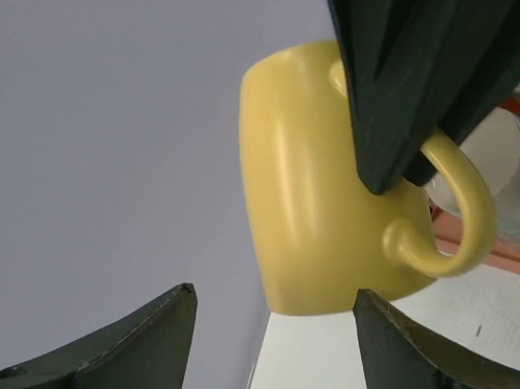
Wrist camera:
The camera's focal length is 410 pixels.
To touch the handle at column 408, row 246 and then the yellow mug at column 329, row 239, should the gripper travel to the left or right?
left

If a zoomed-in crop is centered on the handle at column 408, row 246 and I want it on the yellow mug at column 329, row 239 instead, which way do I slide the crop, left or right?
left

